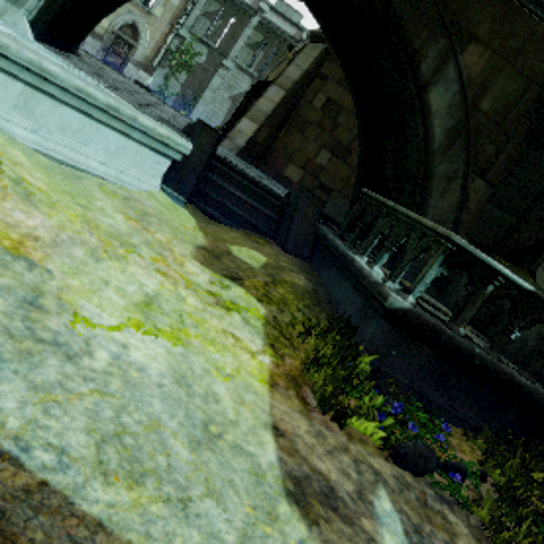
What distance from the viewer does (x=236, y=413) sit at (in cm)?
481

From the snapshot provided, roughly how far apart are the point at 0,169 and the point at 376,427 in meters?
4.31

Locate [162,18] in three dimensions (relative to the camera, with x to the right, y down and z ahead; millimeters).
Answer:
(-7152, -16028, 39644)

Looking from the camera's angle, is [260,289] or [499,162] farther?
[499,162]

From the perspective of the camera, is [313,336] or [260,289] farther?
[260,289]

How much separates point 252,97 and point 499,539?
16.0 metres

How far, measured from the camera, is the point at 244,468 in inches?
166

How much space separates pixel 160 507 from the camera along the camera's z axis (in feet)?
10.9

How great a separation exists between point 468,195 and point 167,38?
33358 mm

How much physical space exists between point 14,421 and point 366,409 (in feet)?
12.7

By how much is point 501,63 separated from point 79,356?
30.4 feet

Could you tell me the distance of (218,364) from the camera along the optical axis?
5.38 m

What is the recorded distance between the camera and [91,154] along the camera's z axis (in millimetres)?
8235

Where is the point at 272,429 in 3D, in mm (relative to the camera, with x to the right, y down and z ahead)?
(-23, 1245, 4959)

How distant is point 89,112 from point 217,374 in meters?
4.28

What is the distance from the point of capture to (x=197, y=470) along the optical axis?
3.84m

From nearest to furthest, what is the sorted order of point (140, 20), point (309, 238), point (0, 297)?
point (0, 297) < point (309, 238) < point (140, 20)

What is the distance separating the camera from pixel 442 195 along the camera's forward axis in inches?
437

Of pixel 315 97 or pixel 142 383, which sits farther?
pixel 315 97

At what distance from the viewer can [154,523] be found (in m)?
3.18

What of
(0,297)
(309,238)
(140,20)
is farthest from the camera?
(140,20)

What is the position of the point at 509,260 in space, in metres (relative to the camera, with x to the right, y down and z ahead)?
(4.13, -0.19, 11.57)

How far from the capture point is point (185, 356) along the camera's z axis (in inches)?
201
